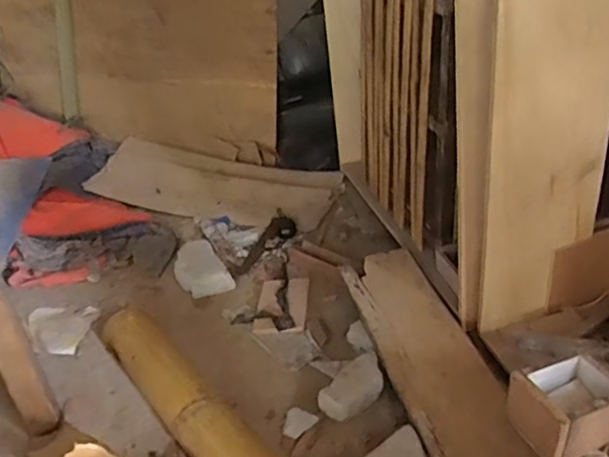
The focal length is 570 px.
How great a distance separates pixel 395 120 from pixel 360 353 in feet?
1.968

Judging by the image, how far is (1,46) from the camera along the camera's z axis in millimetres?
2312

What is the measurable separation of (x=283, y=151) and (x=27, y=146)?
3.131 feet

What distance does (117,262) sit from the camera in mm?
1805

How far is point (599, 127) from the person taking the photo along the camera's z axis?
3.298ft

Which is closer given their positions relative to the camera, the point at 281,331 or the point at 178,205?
the point at 281,331

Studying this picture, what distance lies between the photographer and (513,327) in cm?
118.6

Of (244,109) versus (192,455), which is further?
(244,109)

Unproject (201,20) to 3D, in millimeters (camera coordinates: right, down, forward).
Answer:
(-369, -750, 2072)

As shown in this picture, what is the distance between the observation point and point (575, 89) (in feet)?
3.065

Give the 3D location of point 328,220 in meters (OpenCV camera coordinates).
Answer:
(0.078, -0.026, 1.800)

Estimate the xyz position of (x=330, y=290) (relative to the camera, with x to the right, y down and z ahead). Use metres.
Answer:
(0.071, 0.160, 1.499)

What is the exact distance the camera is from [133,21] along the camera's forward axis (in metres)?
2.131

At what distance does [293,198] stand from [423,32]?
85.2cm

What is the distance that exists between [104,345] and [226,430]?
0.503 metres

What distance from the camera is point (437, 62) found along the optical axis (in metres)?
1.204

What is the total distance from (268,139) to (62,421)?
4.135 feet

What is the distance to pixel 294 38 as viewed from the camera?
2.046 metres

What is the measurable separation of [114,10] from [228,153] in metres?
0.657

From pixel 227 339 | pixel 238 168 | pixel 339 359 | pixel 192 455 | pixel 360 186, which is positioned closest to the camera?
pixel 192 455

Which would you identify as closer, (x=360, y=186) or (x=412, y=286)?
(x=412, y=286)

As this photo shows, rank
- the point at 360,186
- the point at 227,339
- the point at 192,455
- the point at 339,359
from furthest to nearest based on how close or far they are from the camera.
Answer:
the point at 360,186
the point at 227,339
the point at 339,359
the point at 192,455

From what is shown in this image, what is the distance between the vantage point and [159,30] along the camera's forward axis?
2.125 m
